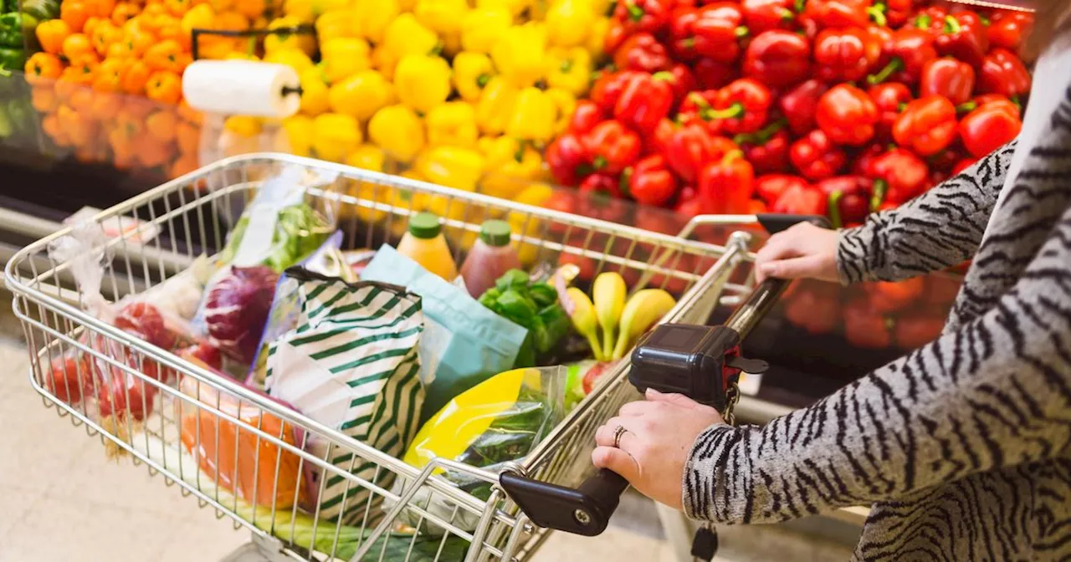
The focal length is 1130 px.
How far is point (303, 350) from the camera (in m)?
1.194
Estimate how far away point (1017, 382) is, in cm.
81.6
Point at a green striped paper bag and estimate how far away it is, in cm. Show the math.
Location: (352, 380)
Edge pixels: (348, 283), (356, 523)
Span in the image = sqrt((356 - 348)^2 + (523 - 283)^2) = 240 px
Actual span: about 25.4 cm
Distance = focal length * actual span / span in the image = 1130 * 25.4 / 240 = 119.6 cm
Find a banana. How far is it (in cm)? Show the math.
Location: (608, 305)
Edge pixels: (607, 356), (609, 271)
Span in the image = sqrt((609 - 607)^2 + (356 - 271)^2) = 85 px
Actual span: about 10.7 cm
Distance = focal length * actual span / span in the image = 1130 * 10.7 / 85 = 142.2 cm
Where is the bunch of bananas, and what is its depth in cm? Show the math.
Location: (616, 314)
Edge pixels: (573, 324), (676, 302)
Span in the image = sqrt((676 - 573)^2 + (324 - 302)^2) = 105 px
Actual span: about 13.0 cm
Distance = focal length * actual span / span in the image = 1130 * 13.0 / 105 = 139.9 cm
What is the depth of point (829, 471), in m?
0.886
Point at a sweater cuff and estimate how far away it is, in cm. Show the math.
Location: (709, 473)
Edge pixels: (699, 519), (719, 424)
Span in the image = sqrt((719 - 699)^2 + (519 - 424)^2) = 97 px
Actual span: about 8.1 cm
Distance = focal length * actual span / span in the image = 1130 * 8.1 / 97 = 94.4 cm
